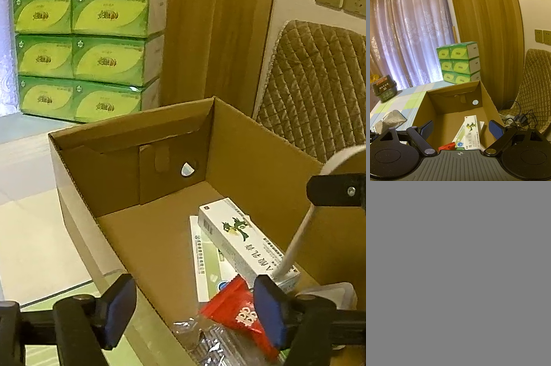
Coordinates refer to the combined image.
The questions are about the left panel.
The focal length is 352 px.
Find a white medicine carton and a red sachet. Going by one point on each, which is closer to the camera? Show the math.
White medicine carton: pixel (242, 239), depth ~ 34.3 cm
Red sachet: pixel (239, 315), depth ~ 25.0 cm
Depths: 25.0 < 34.3
Closer: red sachet
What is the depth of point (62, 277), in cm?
34.9
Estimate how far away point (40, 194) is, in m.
0.45
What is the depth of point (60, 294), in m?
0.33
